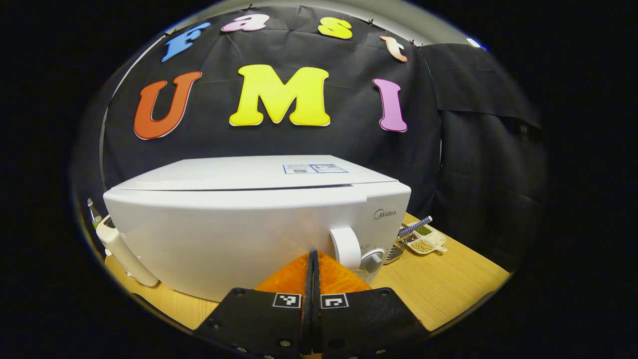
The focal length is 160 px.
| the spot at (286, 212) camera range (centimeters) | 12.1 |
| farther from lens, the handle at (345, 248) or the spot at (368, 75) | spot at (368, 75) |
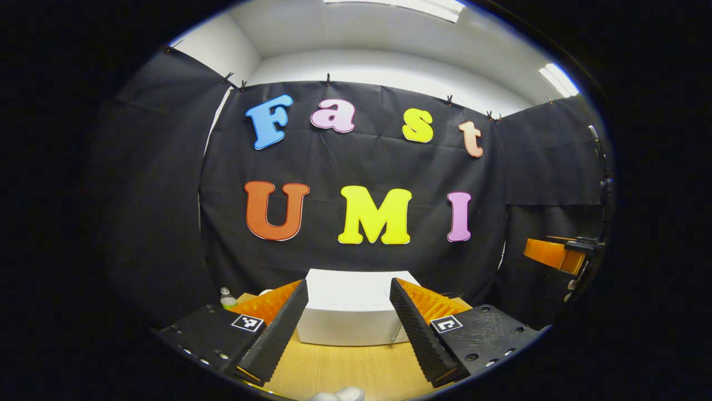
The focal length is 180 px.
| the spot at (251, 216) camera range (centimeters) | 69.6 |
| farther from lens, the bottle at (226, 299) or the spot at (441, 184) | spot at (441, 184) |
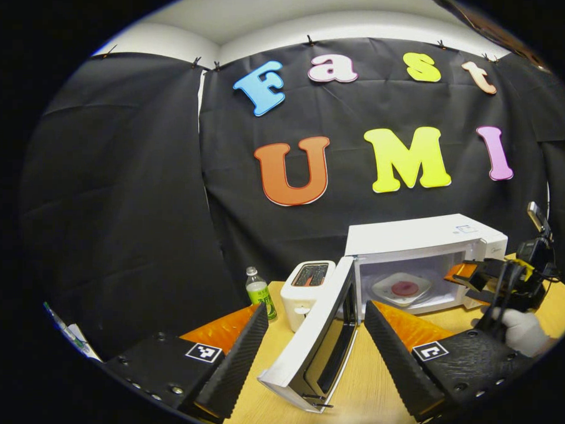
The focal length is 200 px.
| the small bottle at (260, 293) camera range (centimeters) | 49.2 |
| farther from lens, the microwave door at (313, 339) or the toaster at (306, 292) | toaster |
